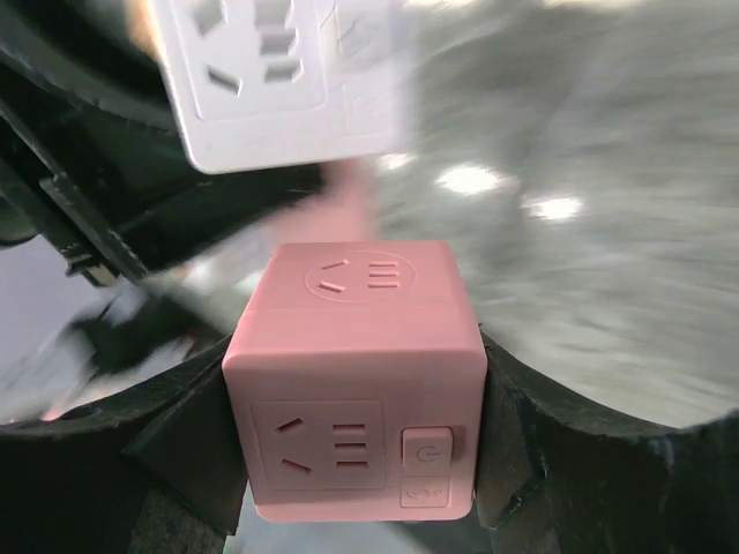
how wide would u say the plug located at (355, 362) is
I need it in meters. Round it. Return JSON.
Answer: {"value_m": 0.06}
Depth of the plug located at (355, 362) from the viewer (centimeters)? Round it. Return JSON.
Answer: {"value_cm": 10}
